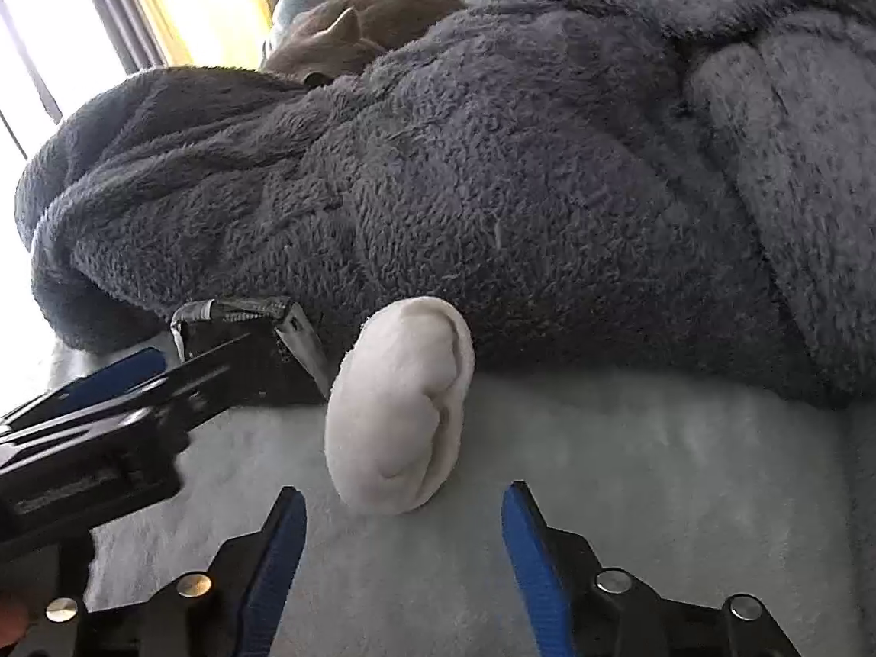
Flicking between left and right images of a stereo camera here, which would appear to jump more: the black packet located at (284,375) or the white wad? -> The white wad.
Which way should the camera turn, left or right, for the black packet located at (284,375) to still be visible after whatever is at the centre of the current view has left the frame? -> Left.
To approach the black packet located at (284,375), should a gripper at the image's centre head right or left in the picture? -> Left.
Assuming they are the same real size, which would fill less of this camera's frame, the black packet located at (284,375) or the white wad? -> The black packet.
